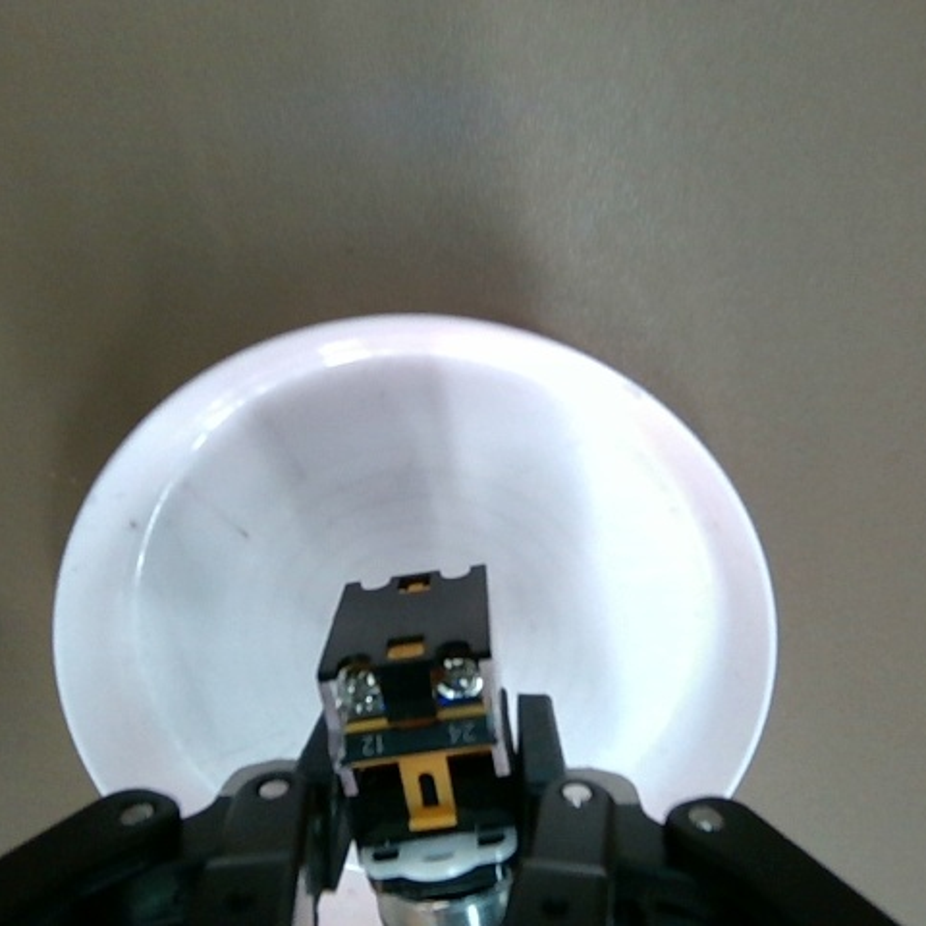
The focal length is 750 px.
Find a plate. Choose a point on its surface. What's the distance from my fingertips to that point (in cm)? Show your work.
Where the fingertips would meet: at (447, 737), depth: about 16.4 cm
Plate: at (373, 448), depth: about 18.9 cm
Ahead = object depth - fingertip depth = 18.9 - 16.4 = 2.5 cm
Right of the fingertips: about -2.0 cm
Down from the fingertips: about -6.4 cm
Straight-line distance = sqrt(ahead^2 + right^2 + down^2) = sqrt(2.5^2 + (-2.0)^2 + (-6.4)^2) = 7.2 cm
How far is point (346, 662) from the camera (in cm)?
12.8
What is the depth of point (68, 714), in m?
0.189
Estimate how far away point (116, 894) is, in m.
0.099
